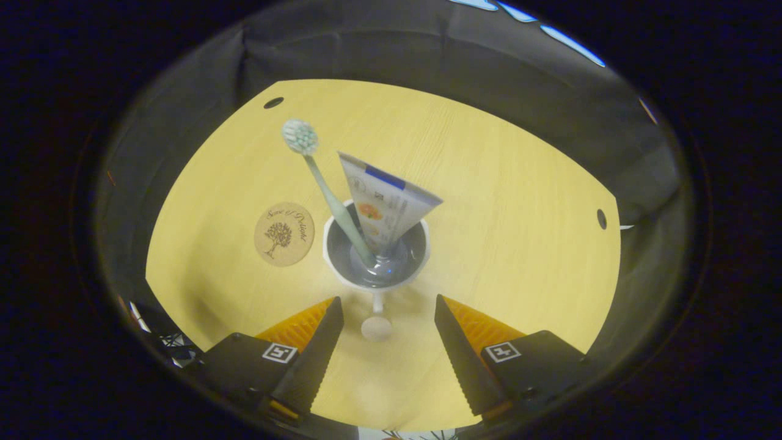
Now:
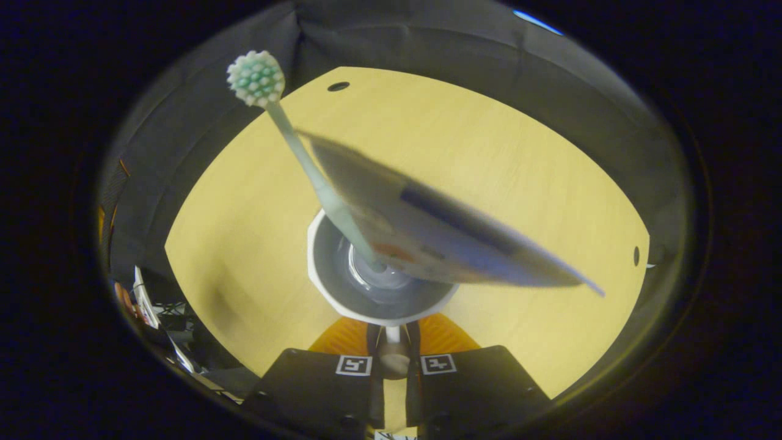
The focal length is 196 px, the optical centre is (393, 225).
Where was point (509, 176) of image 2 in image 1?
[432, 160]
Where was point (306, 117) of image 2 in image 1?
[244, 137]
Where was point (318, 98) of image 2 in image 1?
[255, 117]
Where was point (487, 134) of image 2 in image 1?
[409, 125]
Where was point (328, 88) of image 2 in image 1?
[265, 105]
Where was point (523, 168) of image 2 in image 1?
[447, 151]
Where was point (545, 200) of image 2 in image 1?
[474, 176]
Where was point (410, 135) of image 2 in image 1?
[335, 139]
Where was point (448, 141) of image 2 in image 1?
[370, 139]
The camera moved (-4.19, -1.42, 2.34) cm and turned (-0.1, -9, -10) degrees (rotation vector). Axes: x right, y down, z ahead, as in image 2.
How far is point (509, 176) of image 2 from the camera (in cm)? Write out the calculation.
Match in image 1: (432, 160)
Lens distortion: too large to triangulate
Depth by eye ≈ 21.3 cm
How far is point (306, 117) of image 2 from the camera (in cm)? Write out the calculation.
Match in image 1: (244, 137)
Lens distortion: too large to triangulate
Depth by eye ≈ 27.2 cm
